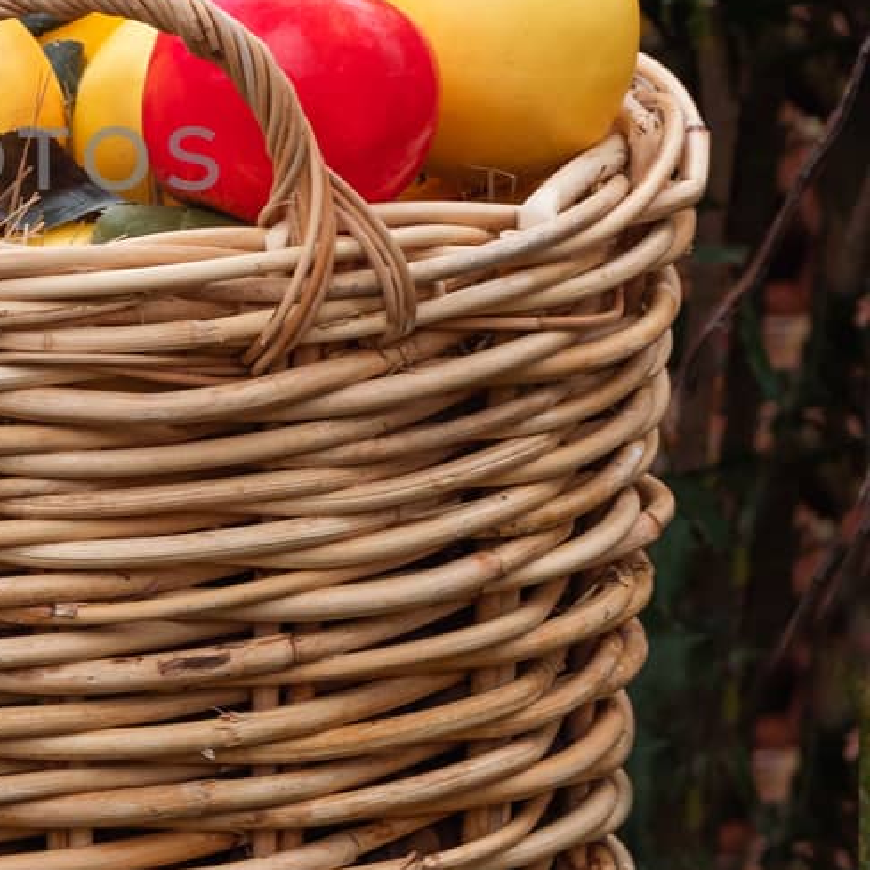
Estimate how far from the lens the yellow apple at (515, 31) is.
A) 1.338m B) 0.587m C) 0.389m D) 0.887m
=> A
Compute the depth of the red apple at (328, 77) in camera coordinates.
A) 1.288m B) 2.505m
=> A
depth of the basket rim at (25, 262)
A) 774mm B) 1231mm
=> B
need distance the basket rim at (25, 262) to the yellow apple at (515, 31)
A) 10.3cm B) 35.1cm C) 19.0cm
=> C
